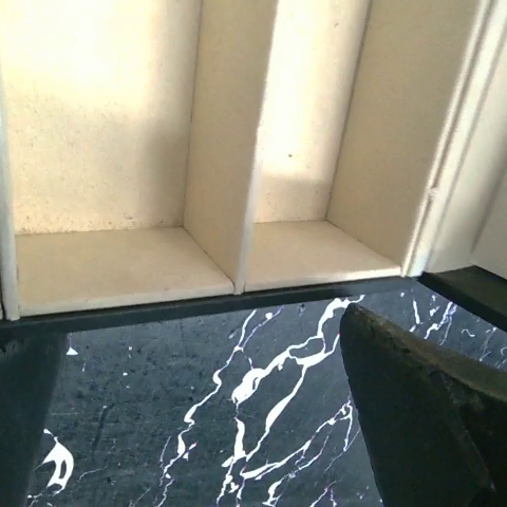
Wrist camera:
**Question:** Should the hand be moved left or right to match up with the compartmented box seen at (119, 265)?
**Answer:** left

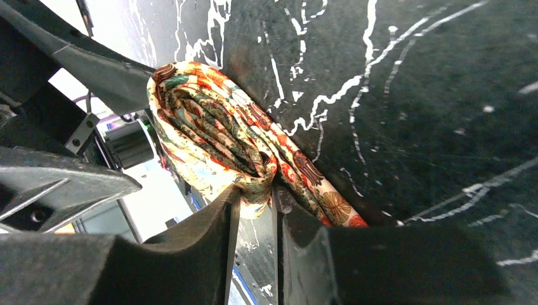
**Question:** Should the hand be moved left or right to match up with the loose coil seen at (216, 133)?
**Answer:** left

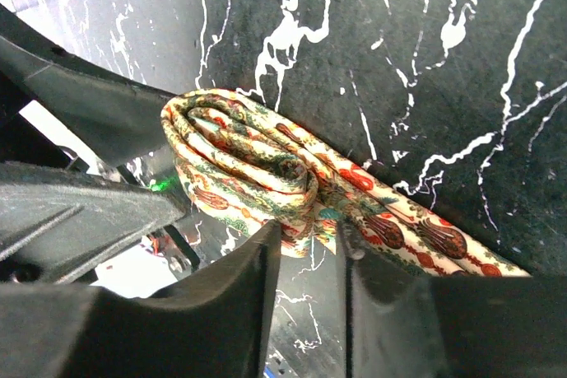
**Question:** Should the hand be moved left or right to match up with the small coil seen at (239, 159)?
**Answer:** left

